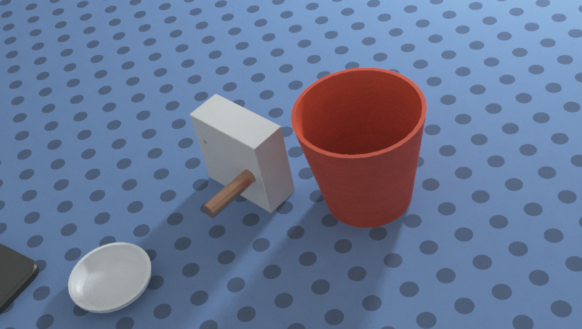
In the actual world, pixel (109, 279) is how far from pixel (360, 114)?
214 millimetres

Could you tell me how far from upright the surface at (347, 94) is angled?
10°

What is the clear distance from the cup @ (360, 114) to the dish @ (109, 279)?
129 millimetres

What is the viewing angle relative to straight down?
46°

